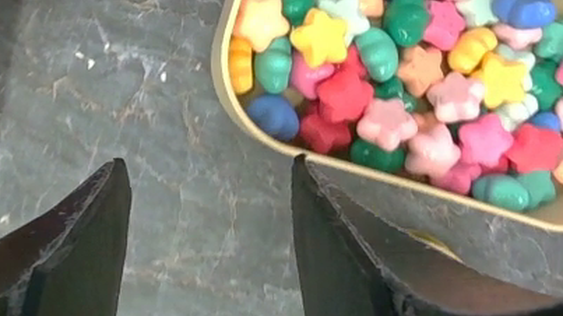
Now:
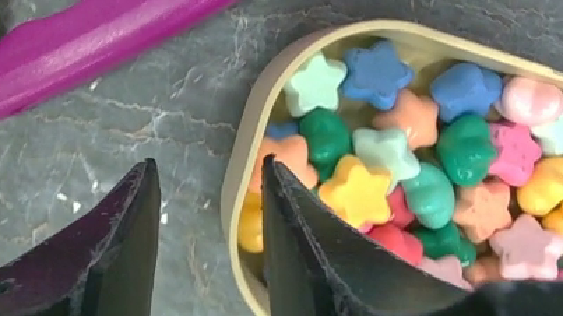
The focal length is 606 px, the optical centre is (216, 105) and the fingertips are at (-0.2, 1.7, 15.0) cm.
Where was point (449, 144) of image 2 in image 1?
[392, 13]
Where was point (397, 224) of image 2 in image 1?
[355, 72]
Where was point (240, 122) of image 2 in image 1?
out of view
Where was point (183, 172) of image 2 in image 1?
[180, 38]
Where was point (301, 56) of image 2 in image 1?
out of view
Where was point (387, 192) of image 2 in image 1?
[346, 45]
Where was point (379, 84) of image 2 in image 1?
out of view
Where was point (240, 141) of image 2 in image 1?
[225, 9]
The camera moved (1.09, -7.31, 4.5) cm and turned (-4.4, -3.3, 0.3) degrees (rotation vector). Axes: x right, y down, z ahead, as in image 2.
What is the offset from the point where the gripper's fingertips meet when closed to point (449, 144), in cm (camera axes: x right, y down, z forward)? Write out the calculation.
Same point in image 1: (392, 13)
Lens distortion: small
Without the rotation = (392, 13) rotated by (4.4, 3.3, -0.3) degrees = (433, -39)
Shift in y = -39 - 144 = -183 px
Pixels from centre = -39 - 105 = -144 px
Depth = (focal length * move down - pixels from centre * move ahead) / shift = (606 * (-7.31) - (-144) * 4.5) / (-183) = (-4429.86 - (-648)) / (-183) = -3781.86 / (-183) = 20.7 cm
Right of the camera = (x - centre x) * depth / focal length = (449 - 216) * 20.7 / 606 = 8.0 cm
Down from the camera = (y - centre y) * depth / focal length = (144 - 105) * 20.7 / 606 = 1.3 cm
Offset = (right, down, depth) - fingertips = (8.0, 1.3, 20.7) - (-0.2, 1.7, 15.0) = (8.2, -0.4, 5.7) cm
Would closing now pinch that exact spot? no
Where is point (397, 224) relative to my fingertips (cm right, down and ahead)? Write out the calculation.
Same point in image 1: (355, 72)
Lens distortion: small
Without the rotation = (355, 72) rotated by (4.4, 3.3, -0.3) degrees = (393, 23)
Shift in y = 23 - 224 = -201 px
Pixels from centre = 23 - 105 = -82 px
Depth = (focal length * move down - pixels from centre * move ahead) / shift = (606 * (-7.31) - (-82) * 4.5) / (-201) = (-4429.86 - (-369)) / (-201) = -4060.86 / (-201) = 20.2 cm
Right of the camera = (x - centre x) * depth / focal length = (397 - 216) * 20.2 / 606 = 6.0 cm
Down from the camera = (y - centre y) * depth / focal length = (224 - 105) * 20.2 / 606 = 4.0 cm
Offset = (right, down, depth) - fingertips = (6.0, 4.0, 20.2) - (-0.2, 1.7, 15.0) = (6.2, 2.3, 5.2) cm
Would closing now pinch that exact spot? no
